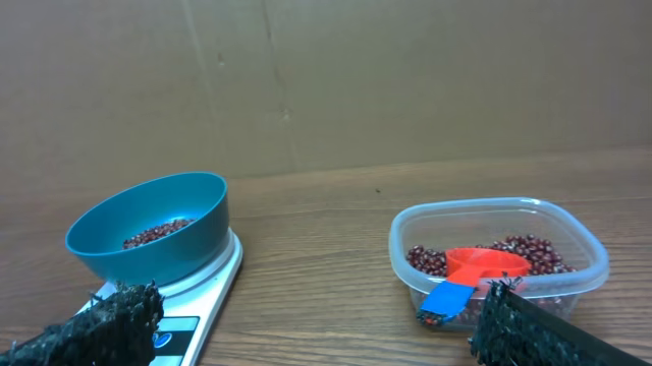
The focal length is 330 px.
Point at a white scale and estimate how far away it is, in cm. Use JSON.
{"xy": [196, 295], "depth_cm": 34.2}
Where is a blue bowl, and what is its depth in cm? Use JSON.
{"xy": [186, 194], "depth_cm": 43.9}
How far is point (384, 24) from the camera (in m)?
0.52
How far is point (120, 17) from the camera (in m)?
0.57
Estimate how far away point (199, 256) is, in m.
0.34
